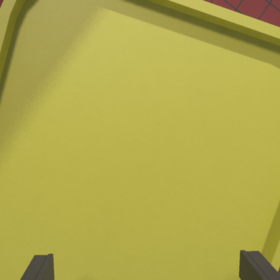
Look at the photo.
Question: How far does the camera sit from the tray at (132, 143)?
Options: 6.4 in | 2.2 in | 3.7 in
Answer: 6.4 in

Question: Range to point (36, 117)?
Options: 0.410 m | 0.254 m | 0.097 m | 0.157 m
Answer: 0.157 m

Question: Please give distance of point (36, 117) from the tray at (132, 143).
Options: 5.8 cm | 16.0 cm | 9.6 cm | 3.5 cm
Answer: 5.8 cm

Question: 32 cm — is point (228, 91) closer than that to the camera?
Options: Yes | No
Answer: Yes

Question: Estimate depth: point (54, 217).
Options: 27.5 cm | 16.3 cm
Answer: 16.3 cm

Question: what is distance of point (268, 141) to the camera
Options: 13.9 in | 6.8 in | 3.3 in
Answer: 6.8 in

